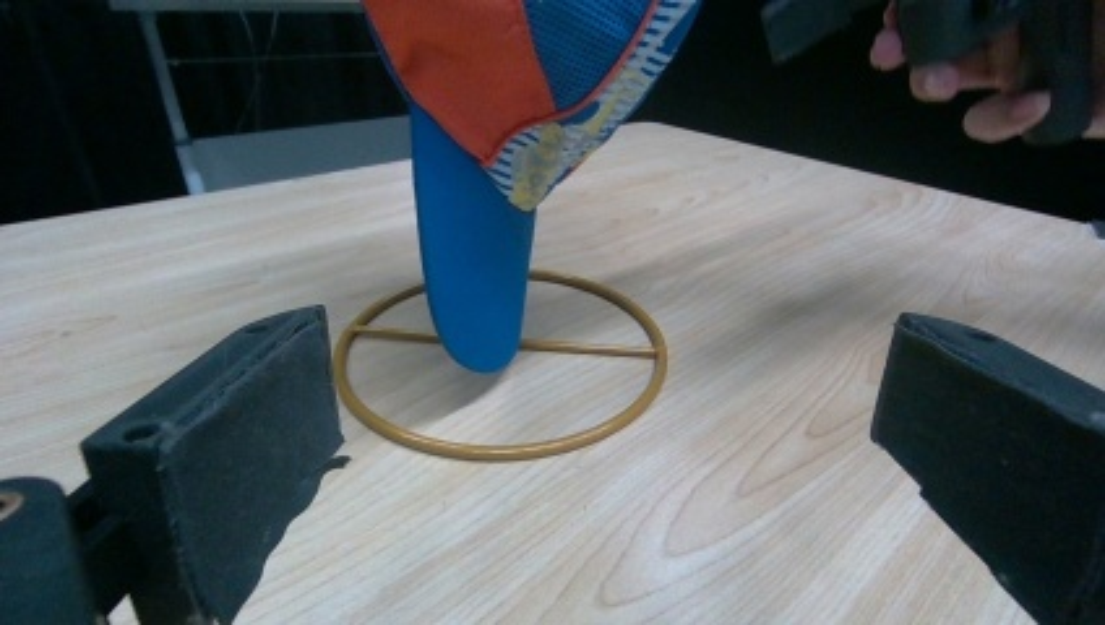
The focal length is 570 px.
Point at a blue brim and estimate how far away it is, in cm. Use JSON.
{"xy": [473, 227], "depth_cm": 20.8}
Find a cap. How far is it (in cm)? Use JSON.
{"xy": [522, 74], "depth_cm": 16.8}
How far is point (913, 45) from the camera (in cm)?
18.0
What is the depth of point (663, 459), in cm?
21.8
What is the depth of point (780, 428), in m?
0.235
